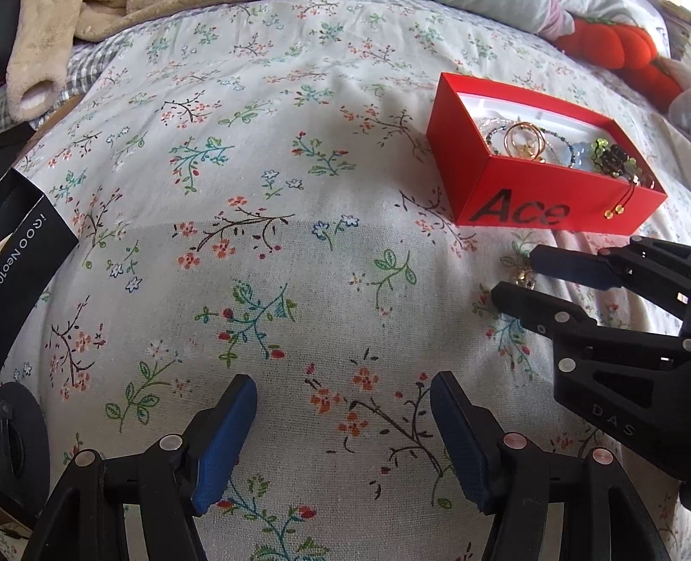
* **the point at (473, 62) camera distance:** 322 millimetres
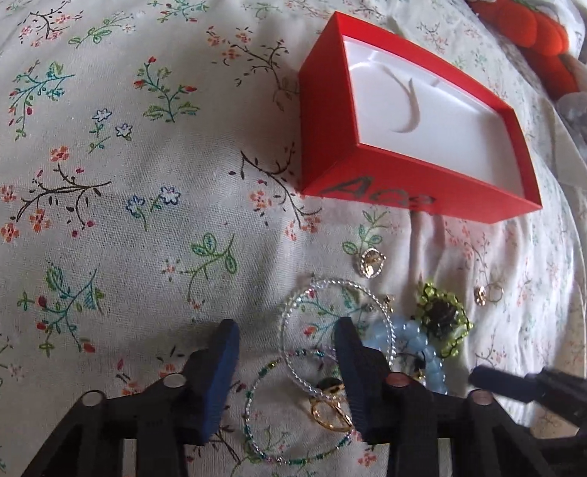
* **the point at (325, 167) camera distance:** 125 millimetres
